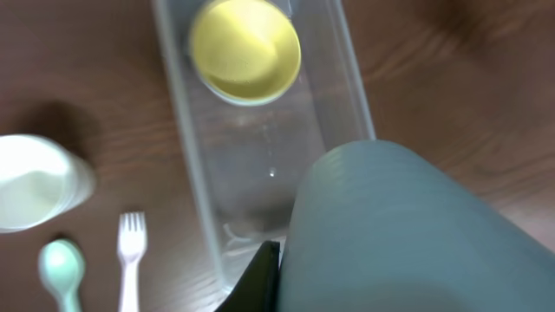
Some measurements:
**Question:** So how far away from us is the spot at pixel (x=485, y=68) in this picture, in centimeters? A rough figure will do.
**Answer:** approx. 47 cm

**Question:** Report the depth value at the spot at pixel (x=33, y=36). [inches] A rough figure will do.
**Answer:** approx. 12 in

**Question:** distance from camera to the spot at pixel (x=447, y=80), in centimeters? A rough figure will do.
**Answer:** approx. 45 cm

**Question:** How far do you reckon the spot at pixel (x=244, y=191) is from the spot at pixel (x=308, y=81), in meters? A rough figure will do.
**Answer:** approx. 0.17 m

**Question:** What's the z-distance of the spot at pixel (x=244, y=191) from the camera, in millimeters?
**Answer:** approx. 349 mm

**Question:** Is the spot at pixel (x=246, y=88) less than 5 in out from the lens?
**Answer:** no

